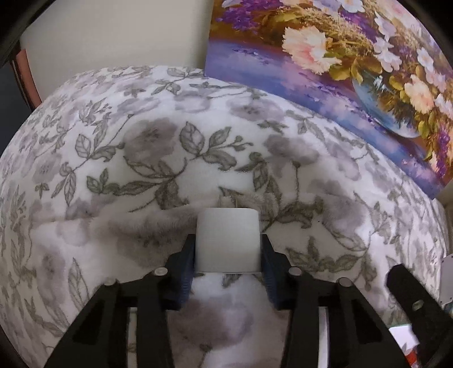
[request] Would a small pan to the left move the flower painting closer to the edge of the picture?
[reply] Yes.
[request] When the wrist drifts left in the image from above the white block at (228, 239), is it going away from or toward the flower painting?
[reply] Away from.
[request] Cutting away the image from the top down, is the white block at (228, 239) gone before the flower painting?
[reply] No.
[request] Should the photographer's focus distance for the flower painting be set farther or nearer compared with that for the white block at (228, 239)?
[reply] Farther.
